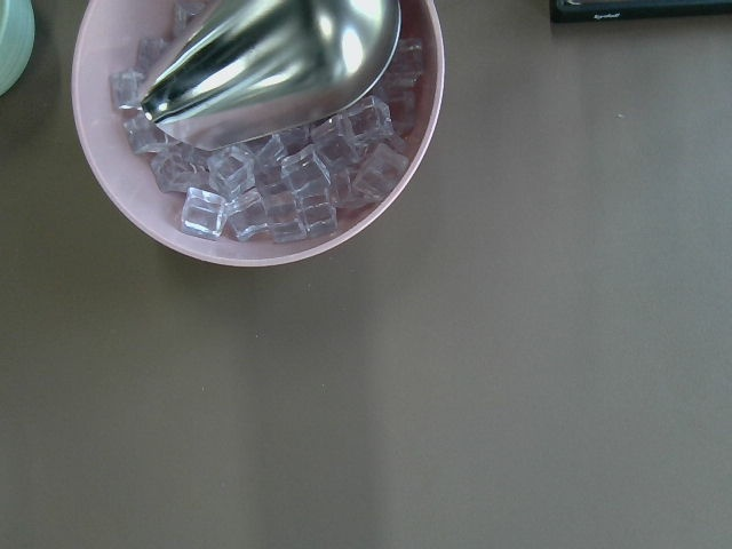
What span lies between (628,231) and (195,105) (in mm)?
276

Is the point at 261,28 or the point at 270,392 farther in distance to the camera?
the point at 270,392

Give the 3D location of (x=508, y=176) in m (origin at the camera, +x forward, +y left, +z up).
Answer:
(0.351, -0.093, 0.064)

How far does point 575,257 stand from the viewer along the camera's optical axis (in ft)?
1.136

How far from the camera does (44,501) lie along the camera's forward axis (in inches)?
15.17

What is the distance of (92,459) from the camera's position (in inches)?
15.02

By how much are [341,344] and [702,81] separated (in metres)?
0.291

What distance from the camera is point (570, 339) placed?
347 mm

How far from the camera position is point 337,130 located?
0.305 m

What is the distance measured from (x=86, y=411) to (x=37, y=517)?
89mm

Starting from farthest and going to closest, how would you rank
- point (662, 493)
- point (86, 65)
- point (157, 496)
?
point (157, 496) → point (662, 493) → point (86, 65)

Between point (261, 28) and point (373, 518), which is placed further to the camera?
point (373, 518)

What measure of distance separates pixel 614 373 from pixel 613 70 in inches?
7.77

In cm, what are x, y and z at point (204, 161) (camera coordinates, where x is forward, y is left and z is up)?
(32.0, 9.9, 6.7)

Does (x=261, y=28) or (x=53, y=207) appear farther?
(x=53, y=207)

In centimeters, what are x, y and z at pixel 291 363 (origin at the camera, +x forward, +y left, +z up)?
(36.6, 5.3, -6.3)

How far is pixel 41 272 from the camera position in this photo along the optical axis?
38.5 centimetres

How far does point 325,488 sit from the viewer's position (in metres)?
0.364

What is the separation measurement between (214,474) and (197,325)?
105 mm

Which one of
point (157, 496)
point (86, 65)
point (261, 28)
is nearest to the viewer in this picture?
point (261, 28)

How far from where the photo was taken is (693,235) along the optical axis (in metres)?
0.339

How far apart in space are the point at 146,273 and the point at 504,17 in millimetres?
302

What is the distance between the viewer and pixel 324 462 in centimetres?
36.4
